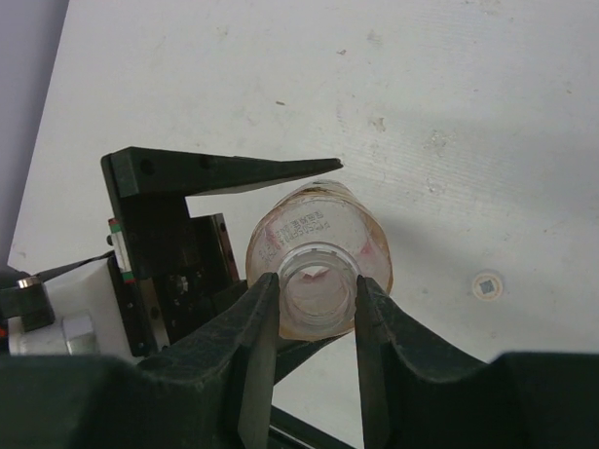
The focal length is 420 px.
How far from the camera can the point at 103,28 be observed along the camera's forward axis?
2.035 ft

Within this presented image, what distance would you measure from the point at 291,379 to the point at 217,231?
287mm

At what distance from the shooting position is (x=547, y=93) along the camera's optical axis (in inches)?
15.58

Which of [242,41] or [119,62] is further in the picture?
[119,62]

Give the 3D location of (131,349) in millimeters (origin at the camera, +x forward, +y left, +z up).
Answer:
(198, 77, -57)

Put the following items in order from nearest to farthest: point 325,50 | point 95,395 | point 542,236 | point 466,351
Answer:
1. point 95,395
2. point 542,236
3. point 466,351
4. point 325,50

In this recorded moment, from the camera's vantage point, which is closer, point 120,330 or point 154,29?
point 120,330

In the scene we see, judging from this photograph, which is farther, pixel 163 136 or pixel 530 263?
pixel 163 136

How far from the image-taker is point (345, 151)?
47.6 cm

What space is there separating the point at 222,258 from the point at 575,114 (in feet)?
1.167

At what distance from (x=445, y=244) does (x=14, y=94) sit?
646 millimetres

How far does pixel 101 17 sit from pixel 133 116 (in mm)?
162

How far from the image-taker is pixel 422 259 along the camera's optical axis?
1.447 feet

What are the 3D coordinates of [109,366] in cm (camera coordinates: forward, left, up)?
(3.5, 1.6, -1.2)

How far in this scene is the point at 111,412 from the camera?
0.036m

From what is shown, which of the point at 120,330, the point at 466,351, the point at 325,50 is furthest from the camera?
the point at 325,50

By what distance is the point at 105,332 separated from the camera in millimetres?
182

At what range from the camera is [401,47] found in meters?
0.453

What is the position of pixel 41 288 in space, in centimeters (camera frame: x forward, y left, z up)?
(15.4, 9.1, -2.3)

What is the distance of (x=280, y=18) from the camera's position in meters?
0.511

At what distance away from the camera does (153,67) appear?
585 millimetres

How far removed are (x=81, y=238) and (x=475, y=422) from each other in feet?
2.242

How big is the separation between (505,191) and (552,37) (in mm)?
155
